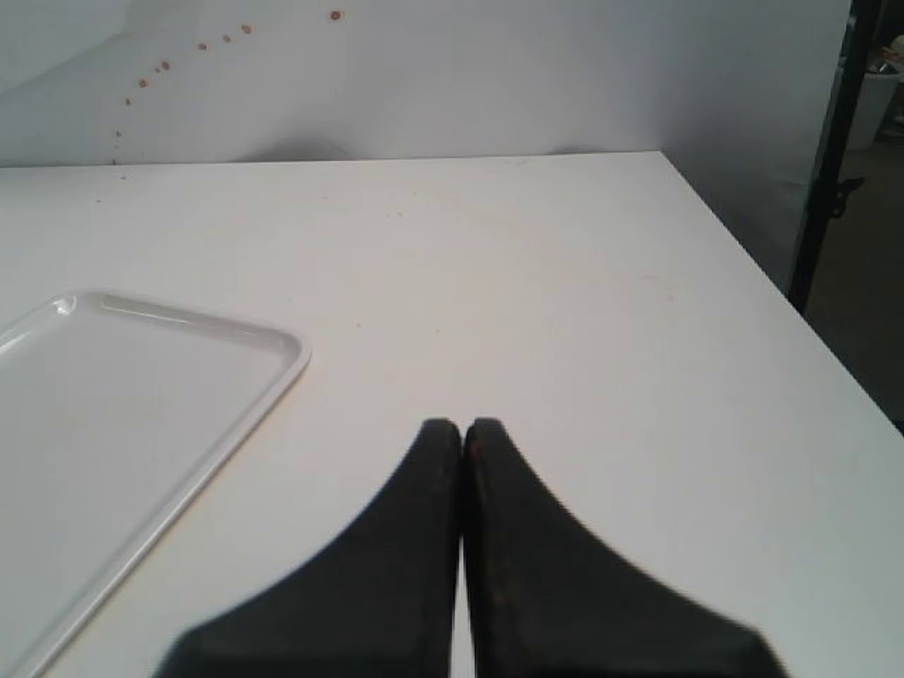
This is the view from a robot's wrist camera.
- Where is the white tray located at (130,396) left-right relative to the gripper fingers, and how far in centimetres?
= left 18.3
- Compute the distance along the gripper's forward axis from the finger tips to the white tray. Measure in centimetres. Digits only.
= 26.4
